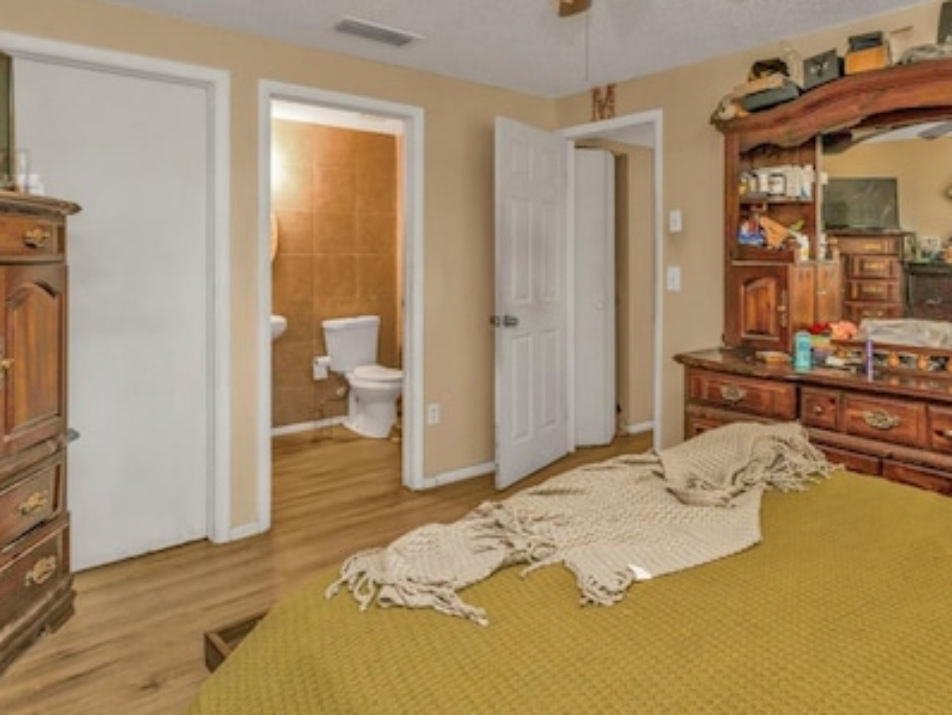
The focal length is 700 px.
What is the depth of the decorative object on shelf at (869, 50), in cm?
290.1
